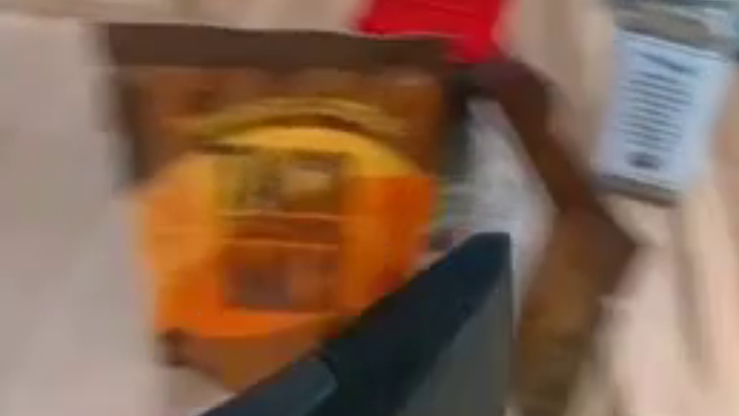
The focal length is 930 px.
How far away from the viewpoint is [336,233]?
26.2 centimetres

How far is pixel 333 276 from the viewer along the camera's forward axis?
27.1 centimetres

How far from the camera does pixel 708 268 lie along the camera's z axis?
0.344 m

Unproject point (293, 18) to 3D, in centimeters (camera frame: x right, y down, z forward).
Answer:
(-3.6, -9.4, 47.3)

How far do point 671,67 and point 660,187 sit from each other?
0.190 ft

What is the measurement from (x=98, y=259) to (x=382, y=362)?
29.0cm

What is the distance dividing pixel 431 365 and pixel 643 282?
28.4 cm

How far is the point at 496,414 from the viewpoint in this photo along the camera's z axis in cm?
9.5

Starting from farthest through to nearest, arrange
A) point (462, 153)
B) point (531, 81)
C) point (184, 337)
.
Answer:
point (184, 337) → point (462, 153) → point (531, 81)

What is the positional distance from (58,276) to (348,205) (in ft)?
0.432

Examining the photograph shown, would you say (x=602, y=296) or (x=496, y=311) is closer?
(x=496, y=311)

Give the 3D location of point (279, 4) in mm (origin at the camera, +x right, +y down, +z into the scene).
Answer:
(-44, -103, 482)

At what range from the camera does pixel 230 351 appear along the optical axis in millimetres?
292

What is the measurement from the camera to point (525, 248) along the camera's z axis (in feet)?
0.689

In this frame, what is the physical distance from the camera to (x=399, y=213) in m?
0.260

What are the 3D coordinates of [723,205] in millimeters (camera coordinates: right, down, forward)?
(148, 0, 372)

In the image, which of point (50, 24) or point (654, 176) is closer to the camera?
point (654, 176)

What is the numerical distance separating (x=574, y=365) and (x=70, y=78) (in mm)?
300

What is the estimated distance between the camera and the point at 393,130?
242 millimetres

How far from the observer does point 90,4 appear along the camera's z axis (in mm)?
471

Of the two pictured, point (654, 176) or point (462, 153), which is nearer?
point (462, 153)

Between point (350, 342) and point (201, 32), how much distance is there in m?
0.160

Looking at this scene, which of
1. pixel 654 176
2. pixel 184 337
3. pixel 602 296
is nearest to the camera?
pixel 602 296
